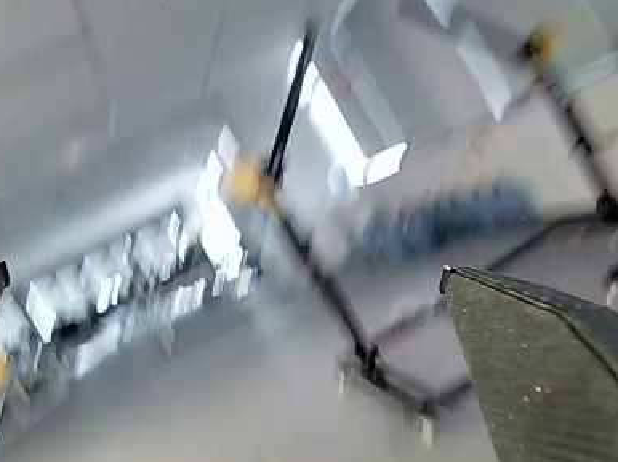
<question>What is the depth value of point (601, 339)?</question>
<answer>approx. 68 millimeters</answer>
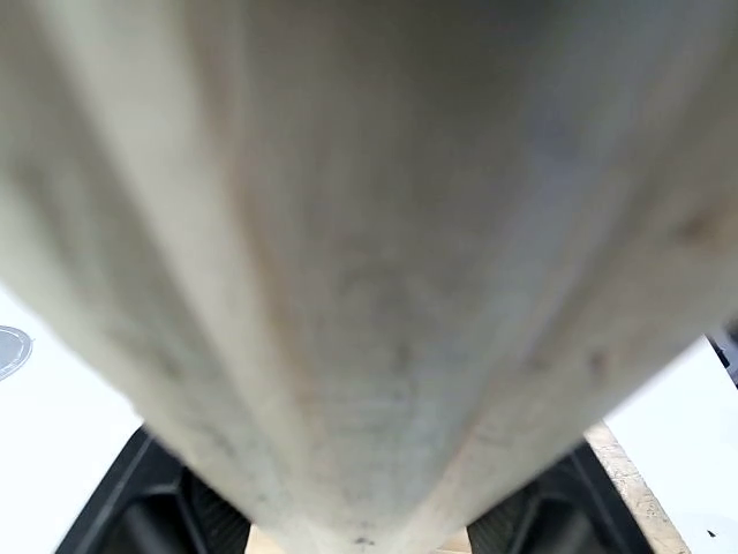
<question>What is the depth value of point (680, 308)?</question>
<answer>approx. 70 millimeters</answer>
